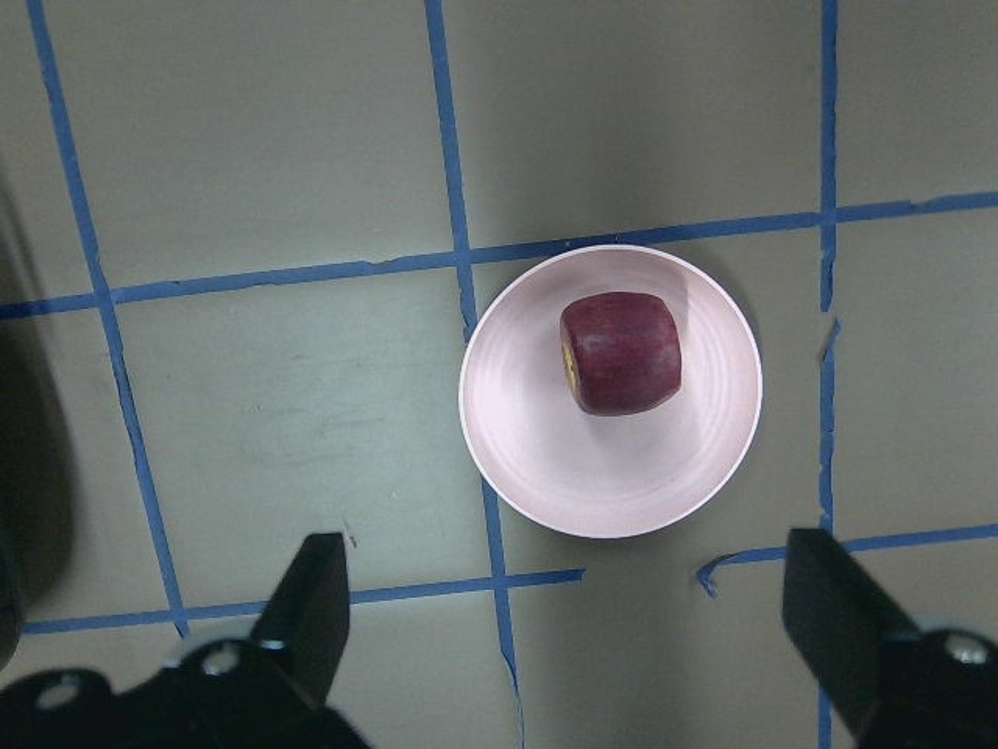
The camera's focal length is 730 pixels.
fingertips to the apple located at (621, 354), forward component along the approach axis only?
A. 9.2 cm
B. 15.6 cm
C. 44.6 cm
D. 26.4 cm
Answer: D
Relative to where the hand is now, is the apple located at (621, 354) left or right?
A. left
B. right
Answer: B
